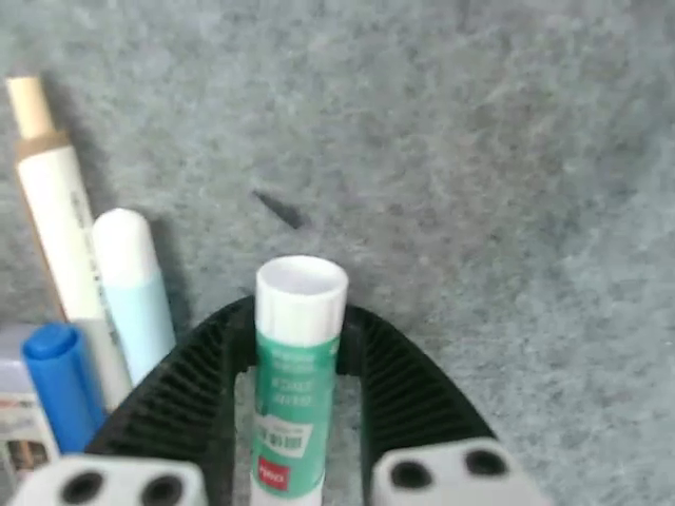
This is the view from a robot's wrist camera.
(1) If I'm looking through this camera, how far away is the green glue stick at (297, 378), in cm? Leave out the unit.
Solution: 10.3
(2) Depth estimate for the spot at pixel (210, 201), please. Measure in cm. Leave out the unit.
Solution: 10.4
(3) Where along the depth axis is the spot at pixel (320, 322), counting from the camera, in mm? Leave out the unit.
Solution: 98
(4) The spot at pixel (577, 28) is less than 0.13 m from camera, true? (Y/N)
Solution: Y
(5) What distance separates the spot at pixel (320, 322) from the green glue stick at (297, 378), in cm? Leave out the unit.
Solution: 1.5
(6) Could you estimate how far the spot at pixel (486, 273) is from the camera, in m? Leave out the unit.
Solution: 0.111
